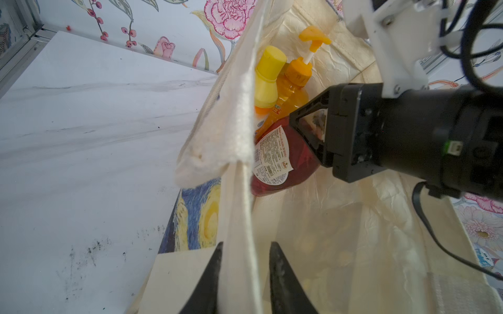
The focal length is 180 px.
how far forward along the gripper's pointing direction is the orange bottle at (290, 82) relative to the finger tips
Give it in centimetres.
19.7 cm
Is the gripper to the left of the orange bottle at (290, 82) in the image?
yes
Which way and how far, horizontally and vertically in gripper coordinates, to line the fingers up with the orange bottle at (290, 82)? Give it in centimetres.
right 5.8 cm, up 6.0 cm
